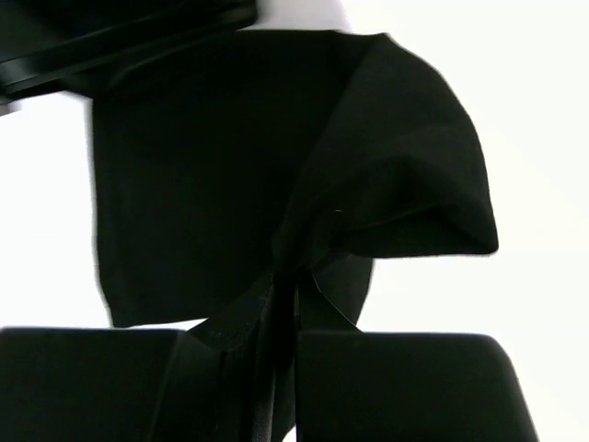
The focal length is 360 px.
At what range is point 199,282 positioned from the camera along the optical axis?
9.35 inches

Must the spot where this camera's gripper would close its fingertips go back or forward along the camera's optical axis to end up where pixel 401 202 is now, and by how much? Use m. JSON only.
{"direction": "forward", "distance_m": 0.022}

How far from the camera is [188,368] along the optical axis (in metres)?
0.036

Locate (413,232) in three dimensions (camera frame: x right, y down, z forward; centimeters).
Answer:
(5.6, 0.7, 18.1)

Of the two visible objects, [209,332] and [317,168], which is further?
[317,168]

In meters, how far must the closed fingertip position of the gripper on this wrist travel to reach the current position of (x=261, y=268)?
0.098

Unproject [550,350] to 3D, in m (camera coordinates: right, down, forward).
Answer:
(0.249, 0.132, 0.358)

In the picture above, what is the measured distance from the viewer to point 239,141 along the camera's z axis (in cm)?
22.4

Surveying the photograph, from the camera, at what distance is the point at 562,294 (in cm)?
33.7

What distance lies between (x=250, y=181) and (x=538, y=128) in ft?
0.739

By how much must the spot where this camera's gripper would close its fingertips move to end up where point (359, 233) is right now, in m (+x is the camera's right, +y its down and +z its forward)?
(0.033, -0.012, 0.023)

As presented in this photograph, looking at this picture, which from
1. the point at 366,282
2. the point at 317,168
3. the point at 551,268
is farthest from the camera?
the point at 551,268

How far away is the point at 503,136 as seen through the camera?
272mm

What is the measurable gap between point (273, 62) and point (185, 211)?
107 millimetres

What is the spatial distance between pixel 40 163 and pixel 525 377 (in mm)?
453

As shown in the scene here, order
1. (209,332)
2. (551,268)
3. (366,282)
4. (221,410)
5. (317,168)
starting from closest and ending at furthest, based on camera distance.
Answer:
(221,410), (209,332), (317,168), (366,282), (551,268)

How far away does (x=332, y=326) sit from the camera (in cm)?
8.0

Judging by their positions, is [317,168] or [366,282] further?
[366,282]

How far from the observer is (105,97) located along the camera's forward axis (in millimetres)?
205

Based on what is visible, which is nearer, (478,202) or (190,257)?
(478,202)

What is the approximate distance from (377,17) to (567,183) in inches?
8.34

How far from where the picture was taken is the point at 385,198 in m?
0.167

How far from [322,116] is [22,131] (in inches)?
6.94

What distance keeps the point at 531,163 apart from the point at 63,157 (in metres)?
0.333

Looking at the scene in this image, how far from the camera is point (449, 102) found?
20.3cm

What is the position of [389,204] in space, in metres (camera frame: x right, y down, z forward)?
(0.041, -0.006, 0.170)

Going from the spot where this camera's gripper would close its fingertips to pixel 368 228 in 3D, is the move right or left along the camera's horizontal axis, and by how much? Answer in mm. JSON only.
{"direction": "right", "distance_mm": 37}
